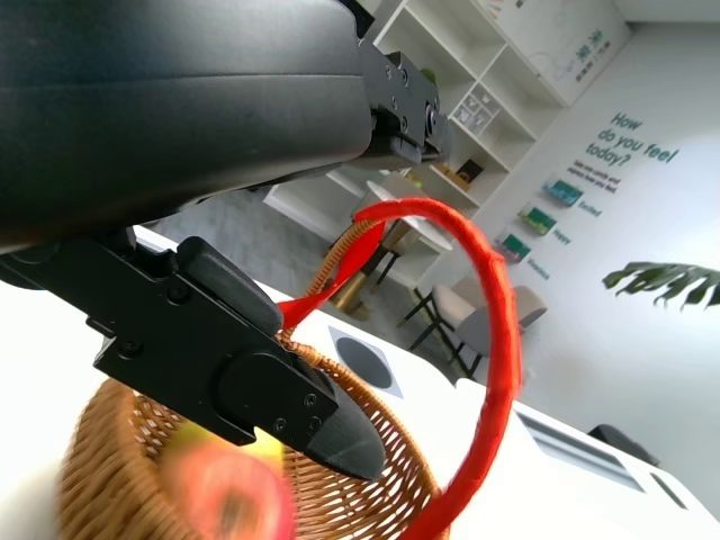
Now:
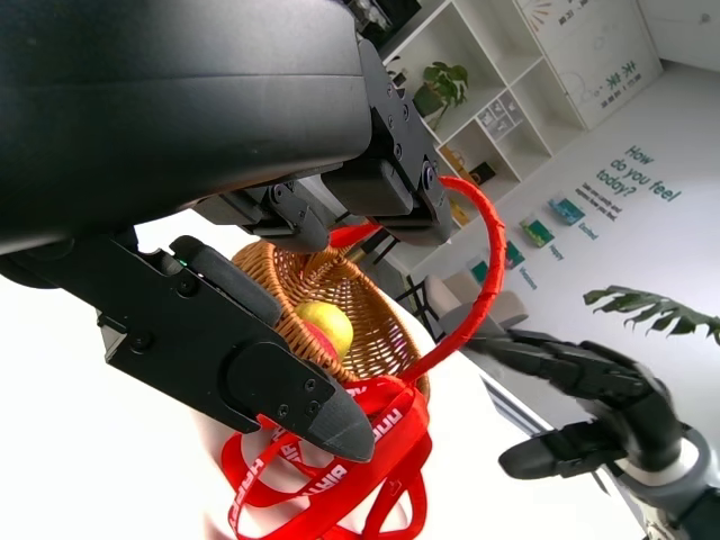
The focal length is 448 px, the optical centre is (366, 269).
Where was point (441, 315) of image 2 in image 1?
[456, 325]
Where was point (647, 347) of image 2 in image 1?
[679, 318]
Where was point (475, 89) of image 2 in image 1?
[445, 89]
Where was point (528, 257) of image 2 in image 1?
[533, 246]
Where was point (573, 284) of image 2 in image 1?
[586, 267]
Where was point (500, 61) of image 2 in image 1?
[464, 56]
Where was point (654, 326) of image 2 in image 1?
[688, 300]
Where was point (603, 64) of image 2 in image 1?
[569, 39]
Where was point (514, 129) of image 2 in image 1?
[493, 121]
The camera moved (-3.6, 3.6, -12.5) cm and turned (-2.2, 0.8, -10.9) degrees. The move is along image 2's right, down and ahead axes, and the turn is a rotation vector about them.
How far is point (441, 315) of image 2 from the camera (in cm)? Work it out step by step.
Same point in image 1: (456, 325)
Lens distortion: small
Without the rotation = (456, 325) rotated by (2.2, -0.8, 10.9) degrees = (439, 323)
Shift in y = 323 - 315 = 8 px, too small to triangulate
Estimated depth ≈ 295.6 cm
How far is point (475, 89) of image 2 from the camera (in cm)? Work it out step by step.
Same point in image 1: (445, 89)
Lens distortion: small
Without the rotation = (445, 89) rotated by (2.2, -0.8, 10.9) degrees = (474, 87)
Shift in y = 87 - 89 = -2 px, too small to triangulate
Estimated depth ≈ 382.2 cm
